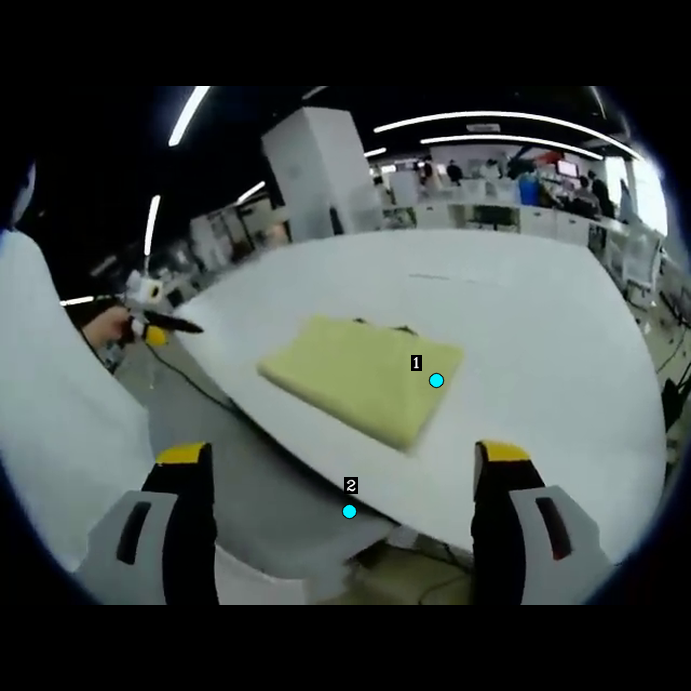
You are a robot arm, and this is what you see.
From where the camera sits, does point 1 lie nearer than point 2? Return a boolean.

False

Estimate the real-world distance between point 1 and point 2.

22.0cm

